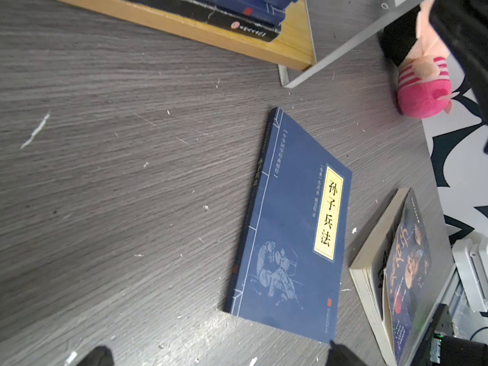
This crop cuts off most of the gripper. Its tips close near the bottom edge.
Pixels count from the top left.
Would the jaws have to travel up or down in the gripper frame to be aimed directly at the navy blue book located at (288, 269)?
down
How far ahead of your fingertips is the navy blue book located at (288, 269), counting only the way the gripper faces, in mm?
126
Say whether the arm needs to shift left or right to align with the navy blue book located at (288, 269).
right
